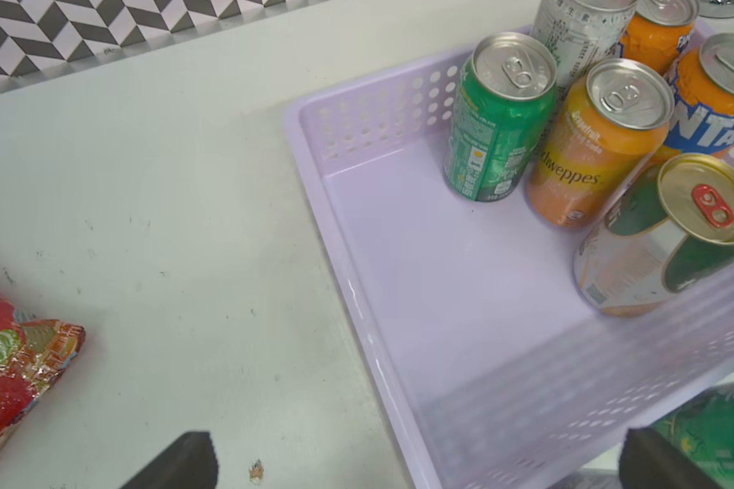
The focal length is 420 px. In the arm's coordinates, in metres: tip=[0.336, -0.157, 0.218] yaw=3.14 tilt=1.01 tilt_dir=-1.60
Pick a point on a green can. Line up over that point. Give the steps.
Green can: pixel (506, 86)
Spot straight below the gripper: (388, 461)
Error right in the picture ≈ 0.072 m
Error up in the picture ≈ 0.190 m
Picture right, in the arm's axes = (cos(yaw), sin(yaw)) = (cos(3.14), sin(3.14)) = (-1.000, 0.002)
Picture up, in the arm's axes = (-sin(yaw), cos(yaw)) = (-0.002, -1.000)
Move = error right × picture right + error up × picture up = 0.072 × (-1.000, 0.002) + 0.190 × (-0.002, -1.000) = (-0.072, -0.190) m
New position = tip + move = (0.336, -0.157) + (-0.072, -0.190) = (0.264, -0.347) m
Distance to move = √((-0.072)² + (-0.190)²) = 0.203 m
Lined up before the move (within 0.02 m)? 0.203 ≥ 0.02, so no
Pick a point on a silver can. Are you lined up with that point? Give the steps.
Silver can: pixel (586, 9)
Spot straight below the gripper: (388, 461)
Error right in the picture ≈ 0.116 m
Error up in the picture ≈ 0.219 m
Picture right, in the arm's axes = (cos(yaw), sin(yaw)) = (cos(3.14), sin(3.14)) = (-1.000, 0.002)
Picture up, in the arm's axes = (-sin(yaw), cos(yaw)) = (-0.002, -1.000)
Move = error right × picture right + error up × picture up = 0.116 × (-1.000, 0.002) + 0.219 × (-0.002, -1.000) = (-0.116, -0.219) m
New position = tip + move = (0.336, -0.157) + (-0.116, -0.219) = (0.220, -0.376) m
Distance to move = √((-0.116)² + (-0.219)²) = 0.248 m
Lined up (within 0.02 m)? 0.248 ≥ 0.02, so no
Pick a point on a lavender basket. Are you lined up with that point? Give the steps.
Lavender basket: pixel (514, 381)
Spot straight below the gripper: (388, 461)
Error right in the picture ≈ 0.087 m
Error up in the picture ≈ 0.045 m
Picture right, in the arm's axes = (cos(yaw), sin(yaw)) = (cos(3.14), sin(3.14)) = (-1.000, 0.002)
Picture up, in the arm's axes = (-sin(yaw), cos(yaw)) = (-0.002, -1.000)
Move = error right × picture right + error up × picture up = 0.087 × (-1.000, 0.002) + 0.045 × (-0.002, -1.000) = (-0.087, -0.045) m
New position = tip + move = (0.336, -0.157) + (-0.087, -0.045) = (0.249, -0.202) m
Distance to move = √((-0.087)² + (-0.045)²) = 0.098 m
Lined up (within 0.02 m)? 0.098 ≥ 0.02, so no
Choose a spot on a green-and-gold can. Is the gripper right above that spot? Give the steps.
Green-and-gold can: pixel (679, 226)
Spot straight below the gripper: (388, 461)
Error right in the picture ≈ 0.153 m
Error up in the picture ≈ 0.100 m
Picture right, in the arm's axes = (cos(yaw), sin(yaw)) = (cos(3.14), sin(3.14)) = (-1.000, 0.002)
Picture up, in the arm's axes = (-sin(yaw), cos(yaw)) = (-0.002, -1.000)
Move = error right × picture right + error up × picture up = 0.153 × (-1.000, 0.002) + 0.100 × (-0.002, -1.000) = (-0.153, -0.100) m
New position = tip + move = (0.336, -0.157) + (-0.153, -0.100) = (0.183, -0.257) m
Distance to move = √((-0.153)² + (-0.100)²) = 0.183 m
Lined up (within 0.02 m)? 0.183 ≥ 0.02, so no
